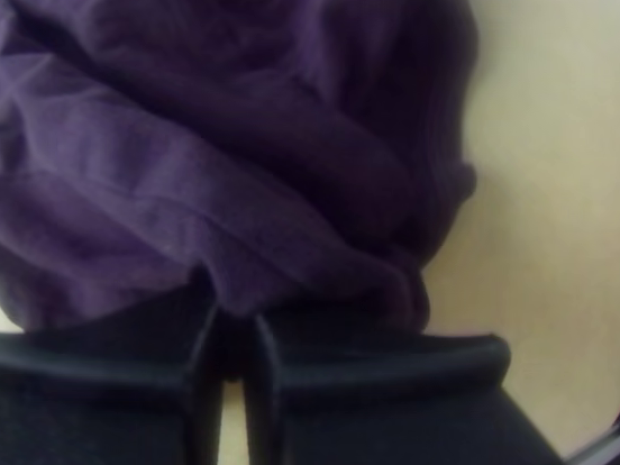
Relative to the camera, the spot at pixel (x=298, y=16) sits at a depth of 12 centimeters.
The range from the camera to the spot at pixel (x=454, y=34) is 14 centimeters.
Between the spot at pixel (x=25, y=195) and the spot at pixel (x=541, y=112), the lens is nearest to the spot at pixel (x=25, y=195).
